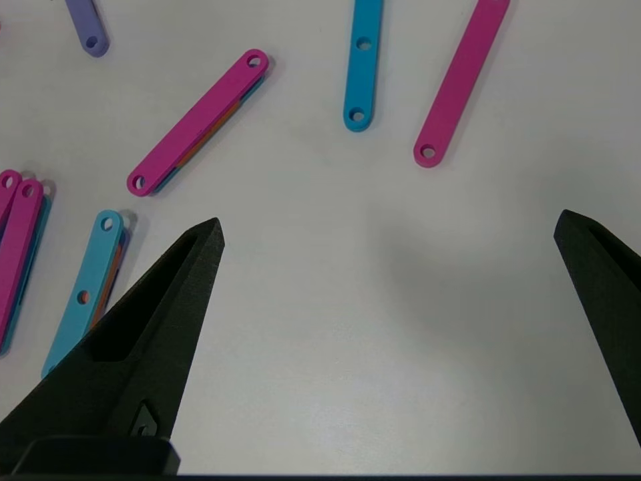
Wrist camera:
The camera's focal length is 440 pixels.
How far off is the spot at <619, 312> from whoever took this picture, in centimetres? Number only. 8.8
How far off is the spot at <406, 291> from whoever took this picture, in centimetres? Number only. 25.0
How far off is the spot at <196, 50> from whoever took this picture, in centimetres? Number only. 32.5
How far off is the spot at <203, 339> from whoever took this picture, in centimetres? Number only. 27.7
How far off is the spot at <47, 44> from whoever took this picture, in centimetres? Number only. 36.5
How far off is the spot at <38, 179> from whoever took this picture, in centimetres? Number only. 33.9
